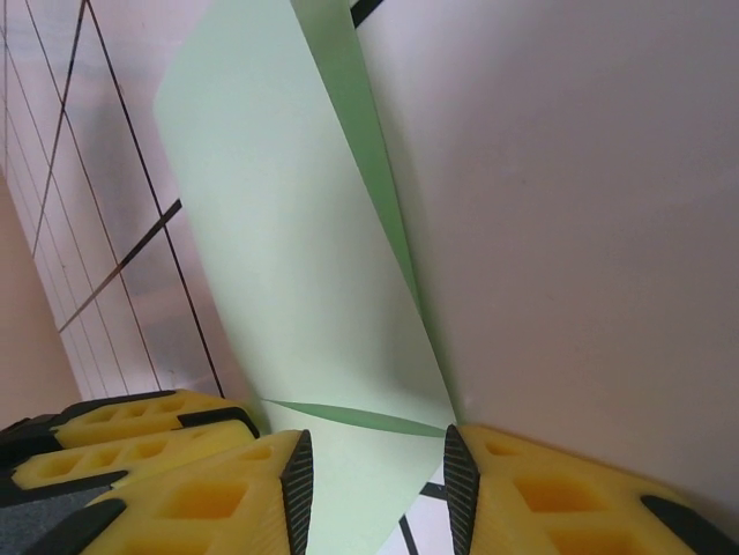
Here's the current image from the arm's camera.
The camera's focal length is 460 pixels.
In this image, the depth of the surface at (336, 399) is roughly 125 millimetres.
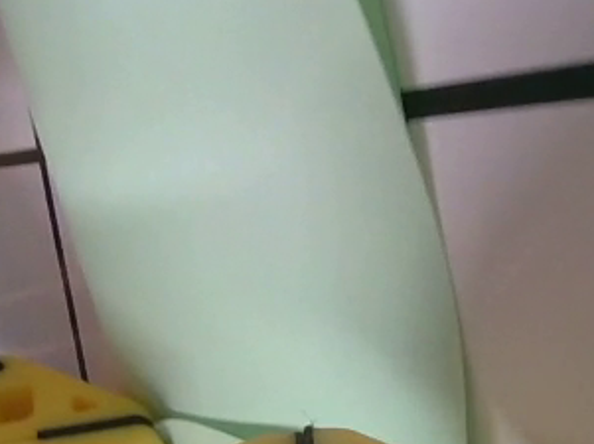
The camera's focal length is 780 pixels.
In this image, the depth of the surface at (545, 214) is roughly 86 millimetres.
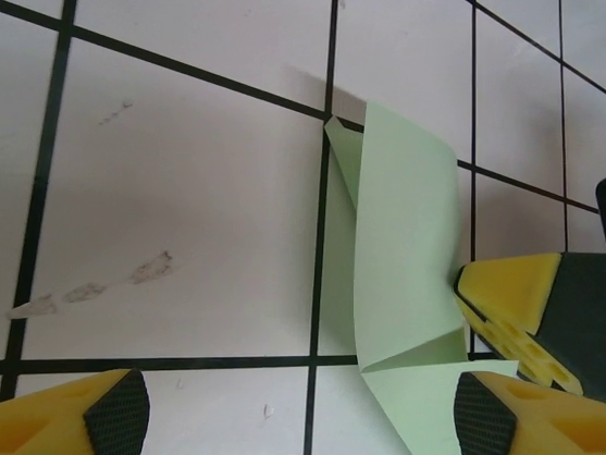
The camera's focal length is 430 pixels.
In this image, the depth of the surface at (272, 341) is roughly 158 millimetres.
